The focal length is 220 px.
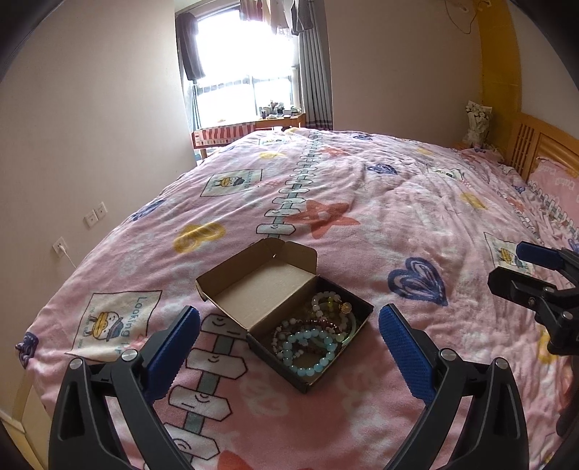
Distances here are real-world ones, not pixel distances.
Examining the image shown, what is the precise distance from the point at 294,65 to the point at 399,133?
1394mm

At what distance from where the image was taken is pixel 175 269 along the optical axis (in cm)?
39.4

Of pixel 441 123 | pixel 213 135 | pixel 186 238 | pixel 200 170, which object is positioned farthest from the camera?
pixel 213 135

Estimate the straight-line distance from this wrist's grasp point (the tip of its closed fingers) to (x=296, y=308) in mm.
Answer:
203

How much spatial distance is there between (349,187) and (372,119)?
149.0 cm

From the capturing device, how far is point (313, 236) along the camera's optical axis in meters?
0.459

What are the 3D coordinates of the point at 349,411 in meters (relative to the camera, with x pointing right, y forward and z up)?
(0.073, 0.207, -0.195)

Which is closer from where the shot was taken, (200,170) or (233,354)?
(233,354)

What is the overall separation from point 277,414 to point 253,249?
0.270 meters

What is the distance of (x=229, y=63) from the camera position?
2.008m

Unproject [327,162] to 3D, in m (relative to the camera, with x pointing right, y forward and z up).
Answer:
(0.151, 0.793, 0.327)

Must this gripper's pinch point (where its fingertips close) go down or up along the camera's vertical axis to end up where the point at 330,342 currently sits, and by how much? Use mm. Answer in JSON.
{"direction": "down", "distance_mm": 90}

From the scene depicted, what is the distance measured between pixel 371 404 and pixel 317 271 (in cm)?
23.5

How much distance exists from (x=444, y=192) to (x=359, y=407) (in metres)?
0.727

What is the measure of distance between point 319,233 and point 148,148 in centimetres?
164.2

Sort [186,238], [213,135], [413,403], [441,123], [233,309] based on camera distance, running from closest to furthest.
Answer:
[413,403] → [233,309] → [186,238] → [441,123] → [213,135]

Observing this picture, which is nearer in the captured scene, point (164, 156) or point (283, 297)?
point (283, 297)

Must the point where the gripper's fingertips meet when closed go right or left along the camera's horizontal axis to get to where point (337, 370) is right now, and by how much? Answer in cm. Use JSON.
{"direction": "right", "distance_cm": 6.4}

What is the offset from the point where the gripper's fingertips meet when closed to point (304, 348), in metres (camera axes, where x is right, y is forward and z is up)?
(0.023, 0.147, -0.099)

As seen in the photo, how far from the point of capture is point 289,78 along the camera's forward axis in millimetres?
2047

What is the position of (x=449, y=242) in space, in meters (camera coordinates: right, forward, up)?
(0.371, 0.413, 0.014)

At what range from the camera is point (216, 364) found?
256 millimetres

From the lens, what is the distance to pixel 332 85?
153.4cm

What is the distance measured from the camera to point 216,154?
3.193 feet

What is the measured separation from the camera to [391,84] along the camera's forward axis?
1.370 meters

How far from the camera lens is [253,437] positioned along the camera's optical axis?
7.35 inches

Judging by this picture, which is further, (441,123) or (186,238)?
(441,123)
